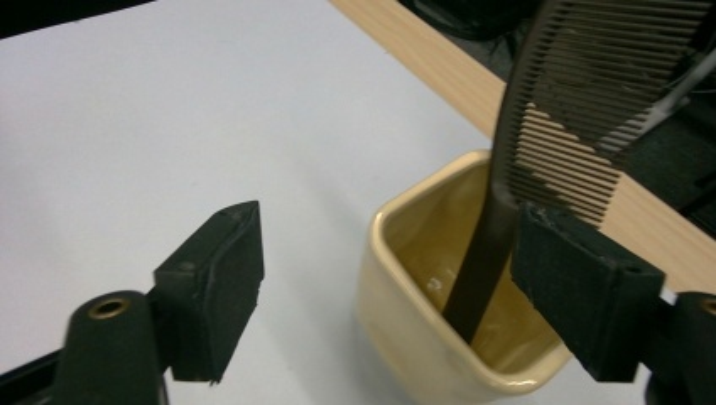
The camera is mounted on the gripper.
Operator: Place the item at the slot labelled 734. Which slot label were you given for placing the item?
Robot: The item should go at the slot labelled 734.
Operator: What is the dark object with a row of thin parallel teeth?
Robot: A comb
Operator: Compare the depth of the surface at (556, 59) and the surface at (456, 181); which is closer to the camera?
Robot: The surface at (556, 59).
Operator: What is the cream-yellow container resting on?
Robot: A white surface
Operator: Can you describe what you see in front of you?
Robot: A dark comb stands in a glossy cream-yellow container on a white surface, with my black gripper fingers in the foreground.
